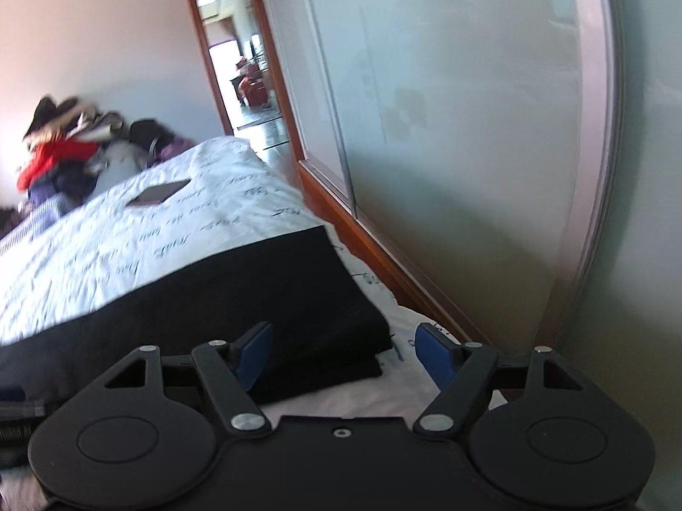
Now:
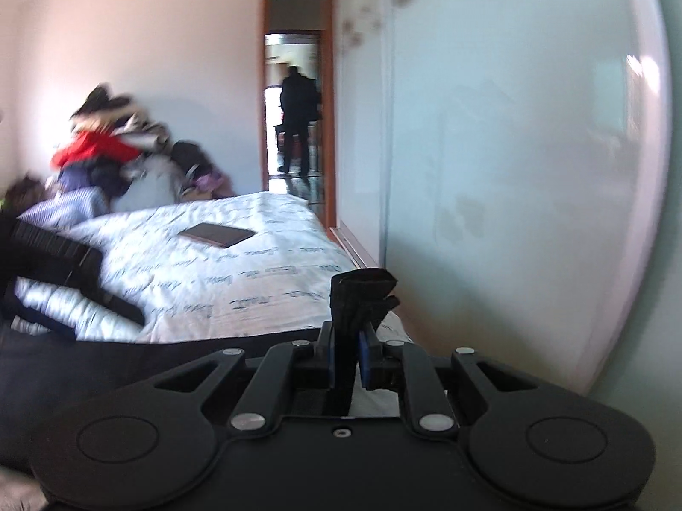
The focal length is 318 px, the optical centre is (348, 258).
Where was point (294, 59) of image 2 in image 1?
[235, 11]
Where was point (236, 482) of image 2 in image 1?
on the gripper
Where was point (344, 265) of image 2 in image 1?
[272, 185]
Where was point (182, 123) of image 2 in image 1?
[135, 104]
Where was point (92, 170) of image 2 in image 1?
[56, 179]
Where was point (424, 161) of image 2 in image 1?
[358, 65]
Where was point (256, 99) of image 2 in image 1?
[200, 59]
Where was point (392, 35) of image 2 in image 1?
out of view
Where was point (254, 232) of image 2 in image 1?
[190, 180]
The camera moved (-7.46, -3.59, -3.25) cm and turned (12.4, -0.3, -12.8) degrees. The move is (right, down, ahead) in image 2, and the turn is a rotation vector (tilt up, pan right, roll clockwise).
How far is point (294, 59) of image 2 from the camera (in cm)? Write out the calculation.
Same point in image 1: (235, 11)
Lens distortion: too large to triangulate
Estimated depth ≈ 359.1 cm
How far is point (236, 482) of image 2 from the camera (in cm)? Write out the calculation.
Same point in image 1: it moves with the camera, so can't triangulate
Estimated depth ≈ 4.0 cm
